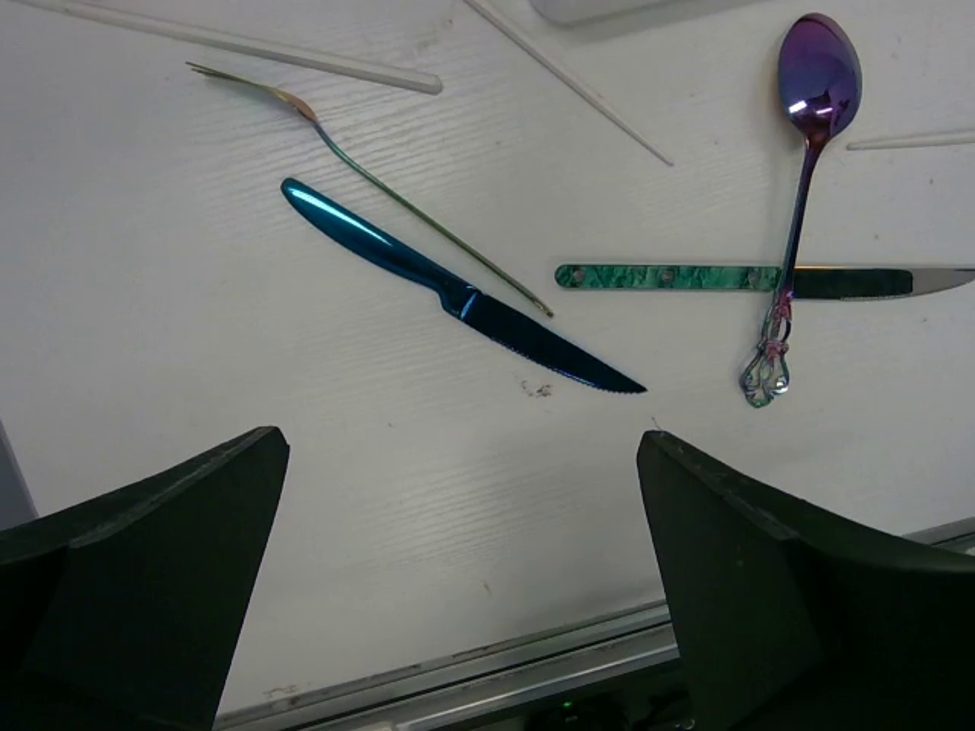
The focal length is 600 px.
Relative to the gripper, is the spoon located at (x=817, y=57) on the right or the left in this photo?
Right
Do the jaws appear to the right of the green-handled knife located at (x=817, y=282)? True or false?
False
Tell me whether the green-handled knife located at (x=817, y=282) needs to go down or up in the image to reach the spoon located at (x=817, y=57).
Up
